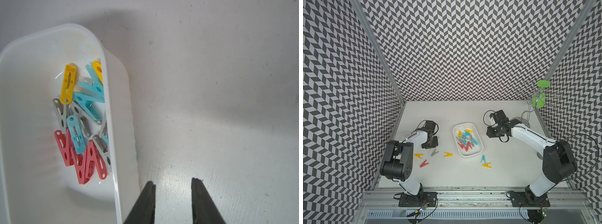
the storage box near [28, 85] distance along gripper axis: 123 mm
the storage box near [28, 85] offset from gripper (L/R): Left by 190 mm
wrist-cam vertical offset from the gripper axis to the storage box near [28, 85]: Up by 23 mm
